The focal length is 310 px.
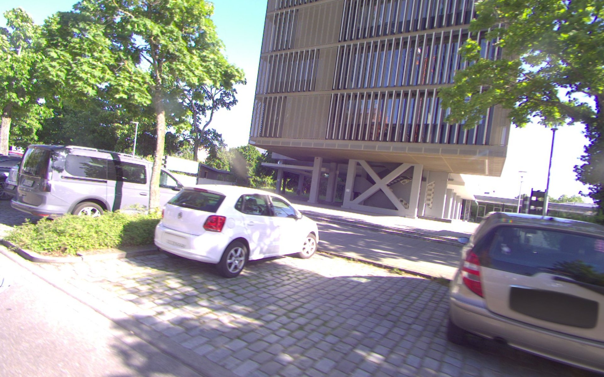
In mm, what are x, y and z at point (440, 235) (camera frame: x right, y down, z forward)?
(5912, 1596, 13384)

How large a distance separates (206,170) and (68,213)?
208ft

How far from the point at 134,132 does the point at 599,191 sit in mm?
29984

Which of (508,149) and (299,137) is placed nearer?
(508,149)

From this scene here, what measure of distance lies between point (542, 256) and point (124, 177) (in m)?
9.35

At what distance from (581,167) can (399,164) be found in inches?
662

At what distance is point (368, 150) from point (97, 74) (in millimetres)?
19226

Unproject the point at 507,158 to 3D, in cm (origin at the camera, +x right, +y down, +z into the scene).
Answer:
(1205, -219, 1830)

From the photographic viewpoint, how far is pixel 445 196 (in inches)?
1109

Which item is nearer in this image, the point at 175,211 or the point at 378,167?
the point at 175,211

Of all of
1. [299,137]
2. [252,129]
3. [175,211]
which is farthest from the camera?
[252,129]

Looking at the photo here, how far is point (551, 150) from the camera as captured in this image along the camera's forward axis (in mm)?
11767

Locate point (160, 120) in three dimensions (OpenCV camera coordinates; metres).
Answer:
(-3.15, -1.63, 6.87)

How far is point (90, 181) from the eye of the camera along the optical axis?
6.98 m

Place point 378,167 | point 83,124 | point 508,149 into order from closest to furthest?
1. point 508,149
2. point 378,167
3. point 83,124

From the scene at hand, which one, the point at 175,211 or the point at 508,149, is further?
the point at 508,149

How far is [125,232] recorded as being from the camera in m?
6.08

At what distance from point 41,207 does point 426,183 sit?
91.1ft

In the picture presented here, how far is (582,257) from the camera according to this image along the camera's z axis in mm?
2990

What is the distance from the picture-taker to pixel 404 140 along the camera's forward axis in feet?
69.1

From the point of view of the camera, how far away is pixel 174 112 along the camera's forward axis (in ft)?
25.6

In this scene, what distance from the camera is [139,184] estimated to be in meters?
7.92

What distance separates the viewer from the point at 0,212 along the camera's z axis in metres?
8.02
